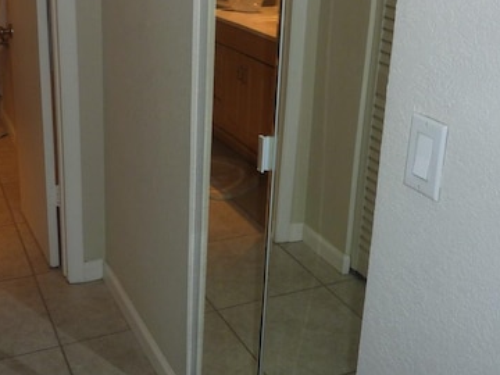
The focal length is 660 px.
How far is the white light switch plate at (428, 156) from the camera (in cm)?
90.5
